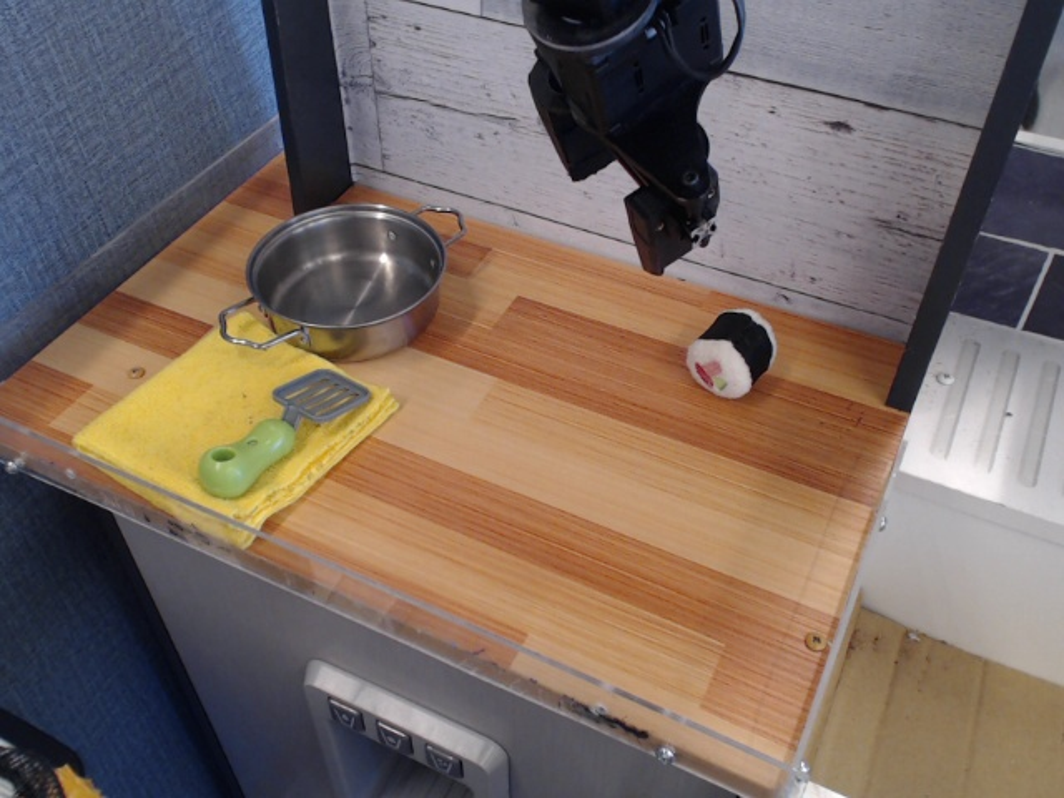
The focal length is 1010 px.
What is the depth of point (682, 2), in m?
0.295
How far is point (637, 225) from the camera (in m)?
0.342
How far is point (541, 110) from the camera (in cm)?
37.2
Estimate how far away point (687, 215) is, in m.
0.326
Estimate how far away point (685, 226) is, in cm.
32.7
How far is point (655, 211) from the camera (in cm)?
32.8
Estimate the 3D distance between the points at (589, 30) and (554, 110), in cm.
7.8
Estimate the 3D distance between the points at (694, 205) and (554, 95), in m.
0.077
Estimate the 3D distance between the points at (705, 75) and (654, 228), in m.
0.051
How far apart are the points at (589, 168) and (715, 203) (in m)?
0.076
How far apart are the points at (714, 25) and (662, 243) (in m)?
0.071
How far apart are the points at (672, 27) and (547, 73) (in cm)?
7.0
